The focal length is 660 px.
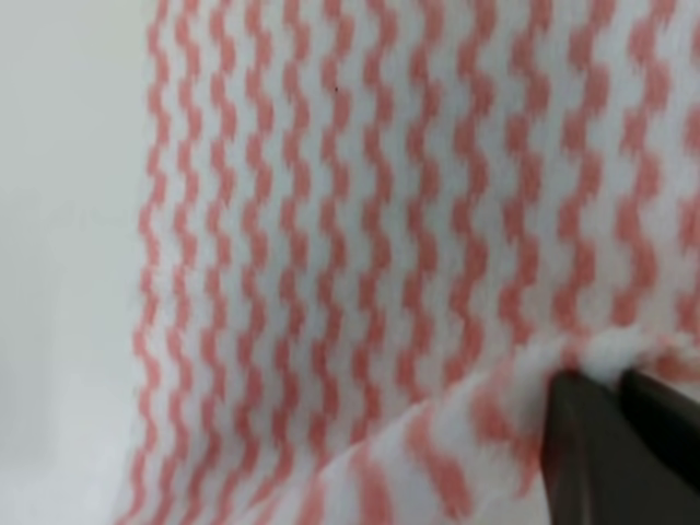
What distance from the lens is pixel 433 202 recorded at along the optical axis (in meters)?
0.17

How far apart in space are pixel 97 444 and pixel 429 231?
15.3cm

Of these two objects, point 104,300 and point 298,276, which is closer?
point 298,276

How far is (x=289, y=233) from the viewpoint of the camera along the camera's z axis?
0.18 metres

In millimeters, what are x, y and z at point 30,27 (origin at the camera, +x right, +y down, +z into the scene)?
(-125, -103, 272)

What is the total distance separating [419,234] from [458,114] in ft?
0.10

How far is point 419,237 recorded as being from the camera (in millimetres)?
167

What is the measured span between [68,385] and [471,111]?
181 mm

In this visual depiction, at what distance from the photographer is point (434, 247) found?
166 mm

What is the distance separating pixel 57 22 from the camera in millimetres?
264

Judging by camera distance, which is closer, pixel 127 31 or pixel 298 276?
pixel 298 276

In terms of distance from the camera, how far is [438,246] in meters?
0.17

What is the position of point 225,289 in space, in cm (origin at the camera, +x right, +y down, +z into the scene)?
(-3.3, 0.2, 19.6)

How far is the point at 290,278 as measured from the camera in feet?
0.61

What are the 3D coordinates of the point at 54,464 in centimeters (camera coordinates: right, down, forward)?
(-10.8, 6.9, 25.5)

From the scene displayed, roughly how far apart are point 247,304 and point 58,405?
10.9cm

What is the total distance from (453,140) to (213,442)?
0.11 meters

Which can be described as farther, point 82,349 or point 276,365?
point 82,349

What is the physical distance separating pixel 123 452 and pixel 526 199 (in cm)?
16.0

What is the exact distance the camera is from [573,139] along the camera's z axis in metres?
0.15

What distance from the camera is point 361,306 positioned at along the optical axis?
17.5 centimetres
